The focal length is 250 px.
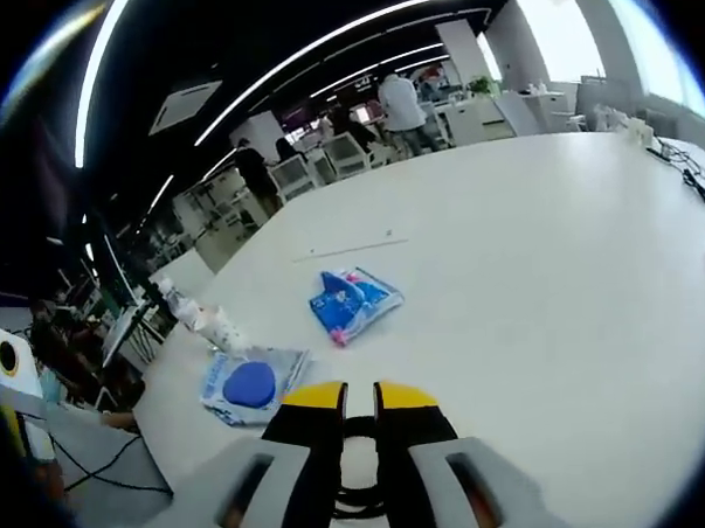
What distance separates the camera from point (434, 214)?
0.477 m

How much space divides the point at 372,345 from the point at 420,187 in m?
0.478

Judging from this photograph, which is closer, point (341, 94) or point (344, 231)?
point (344, 231)

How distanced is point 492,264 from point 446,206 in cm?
21.9

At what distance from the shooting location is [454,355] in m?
0.228

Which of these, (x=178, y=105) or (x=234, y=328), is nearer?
(x=234, y=328)

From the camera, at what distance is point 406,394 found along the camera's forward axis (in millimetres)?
91

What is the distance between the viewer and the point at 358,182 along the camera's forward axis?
93.0 centimetres

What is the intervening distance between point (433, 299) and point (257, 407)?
0.898 feet

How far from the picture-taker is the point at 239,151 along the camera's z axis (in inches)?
121.60

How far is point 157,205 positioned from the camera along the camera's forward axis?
4.175 m

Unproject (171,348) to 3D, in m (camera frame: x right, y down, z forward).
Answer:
(-0.537, 0.242, 0.554)

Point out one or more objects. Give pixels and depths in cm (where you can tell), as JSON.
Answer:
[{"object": "white table", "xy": [533, 282], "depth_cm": 24.3}, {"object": "thin stick", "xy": [370, 245], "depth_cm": 48.8}, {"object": "blue packet", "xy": [356, 299]}, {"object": "blue disc", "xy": [253, 384], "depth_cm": 30.1}, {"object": "cable coil", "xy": [346, 463]}]

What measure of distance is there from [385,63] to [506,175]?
17.005ft

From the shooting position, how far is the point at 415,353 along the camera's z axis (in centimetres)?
25.3

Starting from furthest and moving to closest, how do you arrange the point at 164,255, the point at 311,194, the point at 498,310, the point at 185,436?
1. the point at 164,255
2. the point at 311,194
3. the point at 185,436
4. the point at 498,310

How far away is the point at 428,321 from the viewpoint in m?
0.280

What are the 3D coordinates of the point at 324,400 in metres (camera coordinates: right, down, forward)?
(-0.011, 0.052, 0.084)
